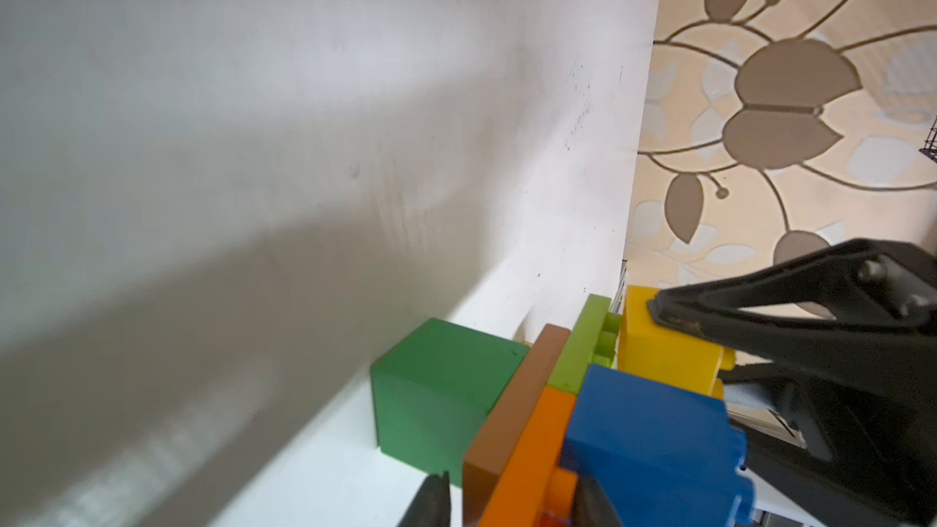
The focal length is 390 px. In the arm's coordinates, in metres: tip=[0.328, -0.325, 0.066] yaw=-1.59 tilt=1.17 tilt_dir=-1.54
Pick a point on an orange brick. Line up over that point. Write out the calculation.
Orange brick: pixel (521, 472)
Where the gripper would land: (355, 432)
Offset right in the picture ≈ -0.005 m (as if seen from straight overhead; perspective puts the point's pixel right of the landing spot)
Offset up in the picture ≈ 0.015 m (as if seen from straight overhead; perspective puts the point's pixel below the landing spot)
Picture right, in the arm's axes = (cos(yaw), sin(yaw)) = (cos(-1.59), sin(-1.59)) = (-0.019, -1.000)
Picture up, in the arm's axes = (-sin(yaw), cos(yaw)) = (1.000, -0.019)
Move = offset right × picture right + offset up × picture up = -0.005 × (-0.019, -1.000) + 0.015 × (1.000, -0.019) = (0.015, 0.005) m
Target = tip + move = (0.328, -0.325) + (0.015, 0.005) = (0.343, -0.320) m
Distance to move = √(0.015² + 0.005²) = 0.016 m
Lined up already (within 0.02 m)? 0.016 < 0.02, so yes
